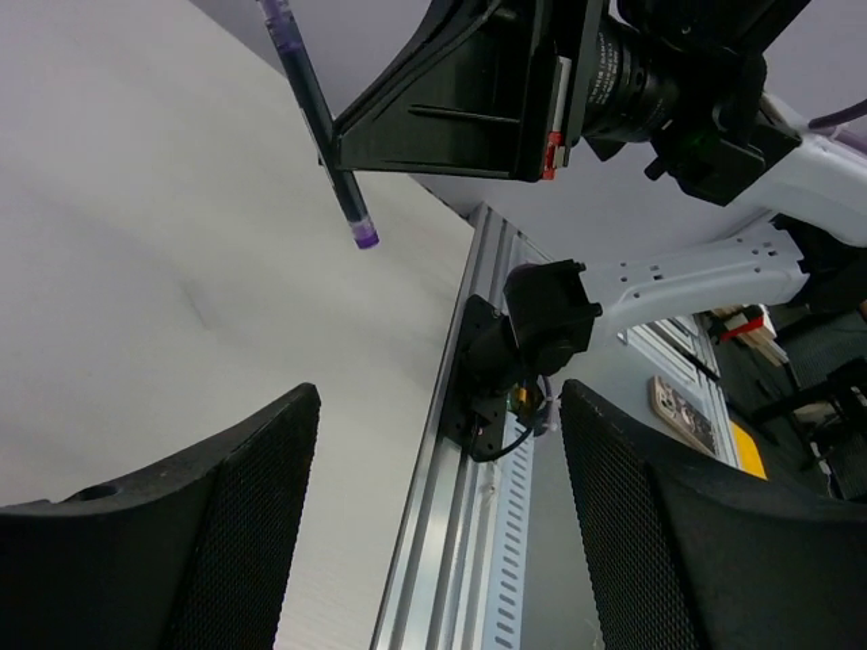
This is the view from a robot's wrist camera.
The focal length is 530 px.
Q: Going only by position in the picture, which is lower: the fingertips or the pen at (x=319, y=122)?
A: the fingertips
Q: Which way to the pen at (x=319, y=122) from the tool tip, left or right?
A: left
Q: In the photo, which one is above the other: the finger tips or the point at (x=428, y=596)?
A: the finger tips
